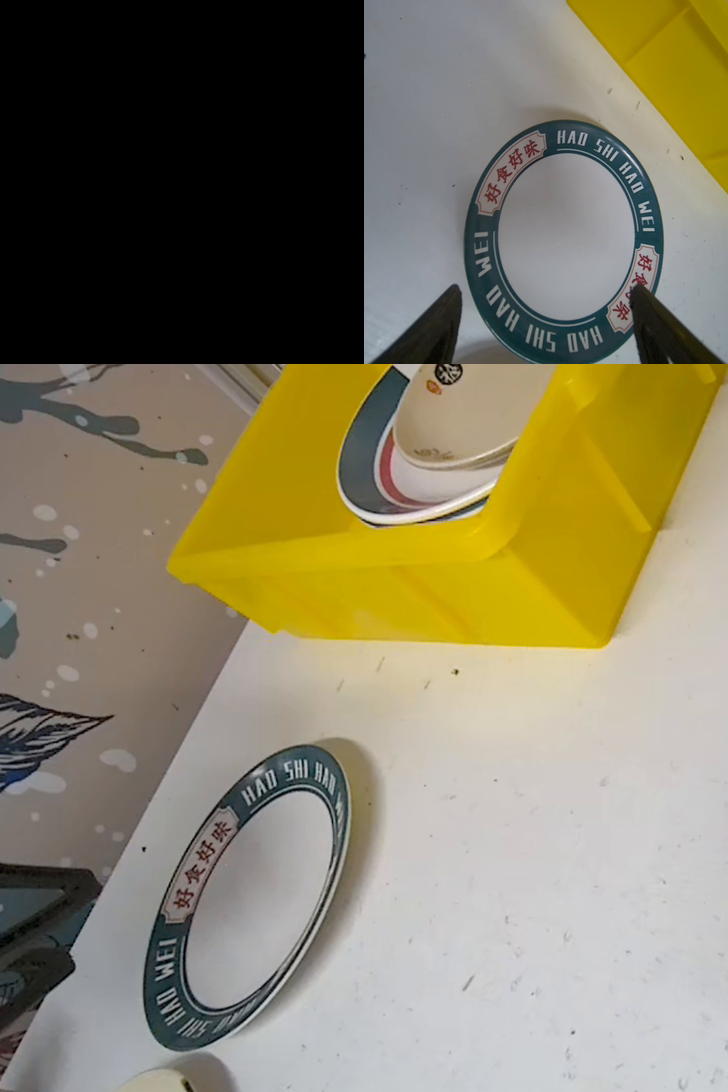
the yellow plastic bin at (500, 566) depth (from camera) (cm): 35.4
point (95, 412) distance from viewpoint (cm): 78.2
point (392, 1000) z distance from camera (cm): 38.5
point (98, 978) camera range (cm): 64.0
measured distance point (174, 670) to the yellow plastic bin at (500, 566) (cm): 50.8
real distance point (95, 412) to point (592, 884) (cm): 62.7
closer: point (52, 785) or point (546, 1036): point (546, 1036)
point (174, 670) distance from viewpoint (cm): 81.2
